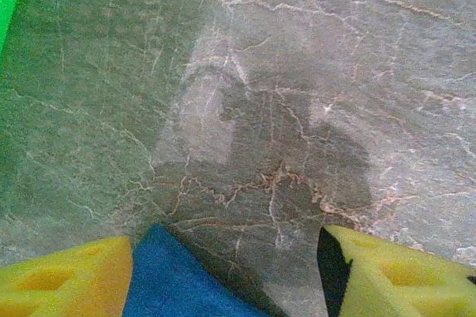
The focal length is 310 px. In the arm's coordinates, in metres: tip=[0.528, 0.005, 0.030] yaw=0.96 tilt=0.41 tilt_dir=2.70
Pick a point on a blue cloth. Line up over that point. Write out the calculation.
Blue cloth: pixel (171, 285)
Spot straight below the gripper: (226, 229)
Offset right in the picture ≈ -0.016 m
Offset up in the picture ≈ -0.015 m
Picture right, in the arm's axes = (cos(yaw), sin(yaw)) = (cos(0.96), sin(0.96)) = (0.574, 0.819)
Picture up, in the arm's axes = (-sin(yaw), cos(yaw)) = (-0.819, 0.574)
Move = offset right × picture right + offset up × picture up = -0.016 × (0.574, 0.819) + (-0.015) × (-0.819, 0.574) = (0.003, -0.022) m
Target = tip + move = (0.528, 0.005) + (0.003, -0.022) = (0.531, -0.017) m
Distance to move = √(0.003² + (-0.022)²) = 0.022 m
Lined up already (within 0.02 m)? 0.022 ≥ 0.02, so no
